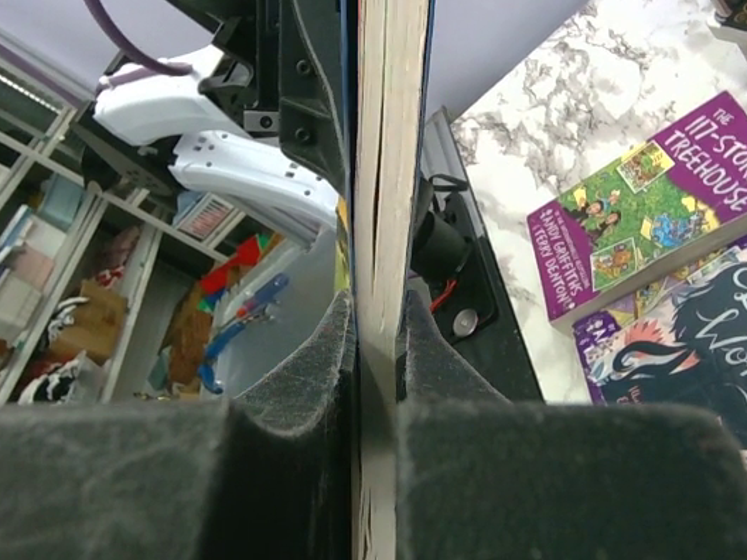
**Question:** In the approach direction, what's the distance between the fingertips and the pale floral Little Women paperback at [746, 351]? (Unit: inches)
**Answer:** 2.5

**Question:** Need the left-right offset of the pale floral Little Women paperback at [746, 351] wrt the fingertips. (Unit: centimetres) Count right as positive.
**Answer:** +19.5

